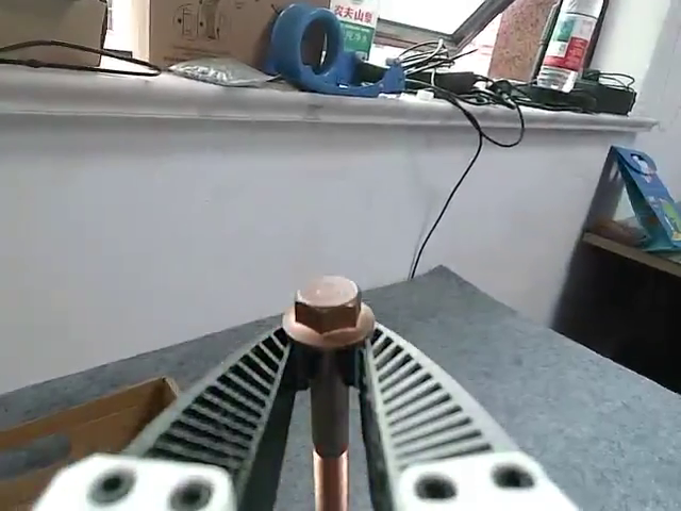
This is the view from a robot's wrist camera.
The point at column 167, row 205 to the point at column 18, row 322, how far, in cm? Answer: 15.9 cm
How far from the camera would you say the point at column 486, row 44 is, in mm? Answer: 1026 mm
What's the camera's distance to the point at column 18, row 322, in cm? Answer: 41.3 cm
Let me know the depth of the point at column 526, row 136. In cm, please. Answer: 76.7 cm
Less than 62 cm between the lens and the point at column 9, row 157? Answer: yes
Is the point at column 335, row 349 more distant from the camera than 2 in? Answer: yes
